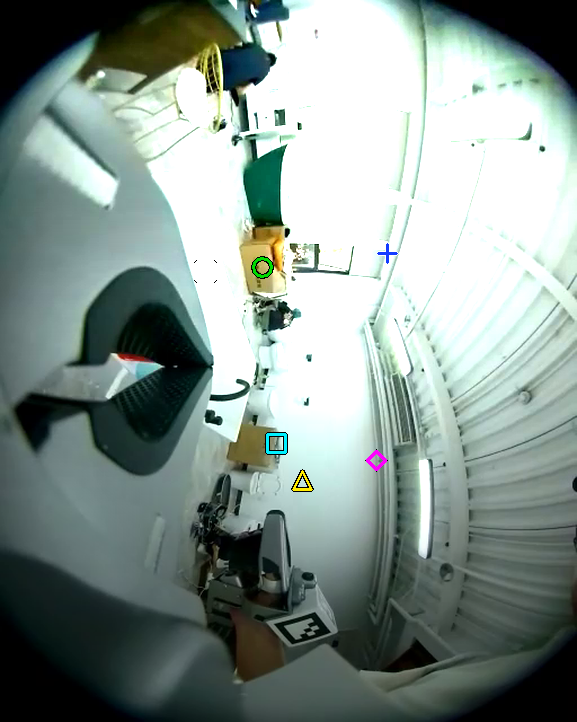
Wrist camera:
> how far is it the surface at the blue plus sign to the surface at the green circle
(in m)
Approximately 2.46 m
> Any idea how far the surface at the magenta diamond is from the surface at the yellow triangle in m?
Approximately 1.37 m
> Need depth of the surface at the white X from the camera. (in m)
Approximately 0.70 m
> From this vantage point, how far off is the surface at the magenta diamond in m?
Approximately 2.61 m
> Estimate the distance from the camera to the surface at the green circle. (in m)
Approximately 2.16 m
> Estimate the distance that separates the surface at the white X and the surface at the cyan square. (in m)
Approximately 2.49 m
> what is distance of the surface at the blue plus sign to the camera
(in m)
Approximately 2.69 m
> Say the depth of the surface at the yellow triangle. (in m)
Approximately 2.55 m
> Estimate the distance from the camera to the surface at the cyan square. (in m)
Approximately 2.51 m
